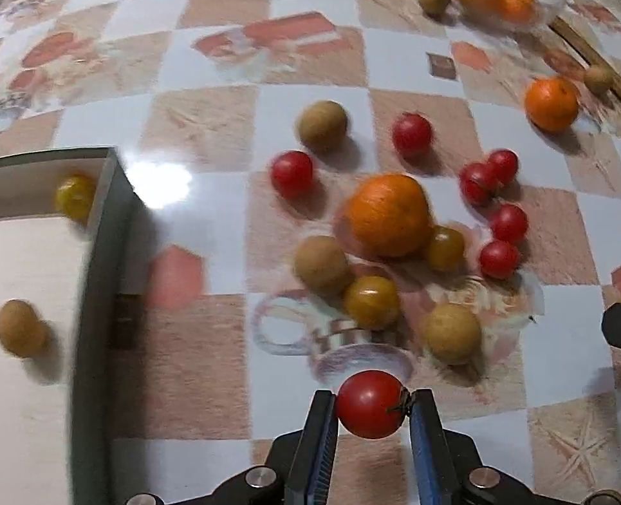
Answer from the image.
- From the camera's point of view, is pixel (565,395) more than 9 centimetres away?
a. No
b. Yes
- b
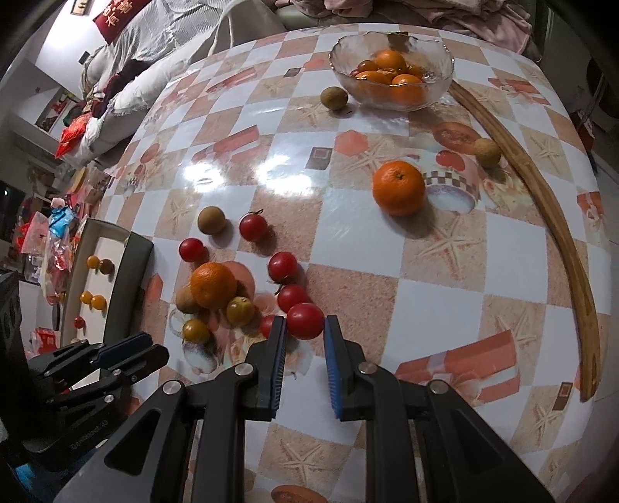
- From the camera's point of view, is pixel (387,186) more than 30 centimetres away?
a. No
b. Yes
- a
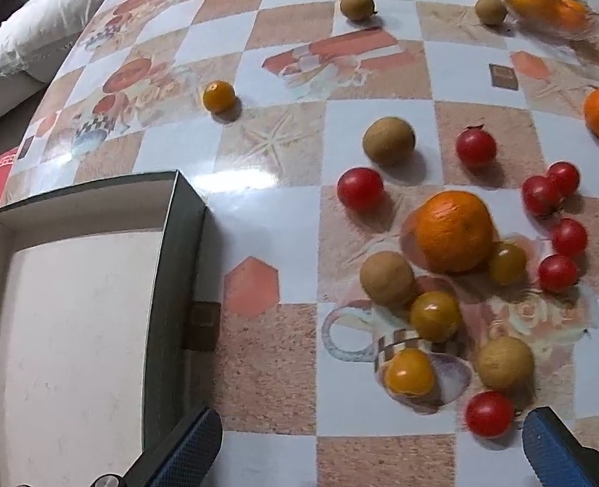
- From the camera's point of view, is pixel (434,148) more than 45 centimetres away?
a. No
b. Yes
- a
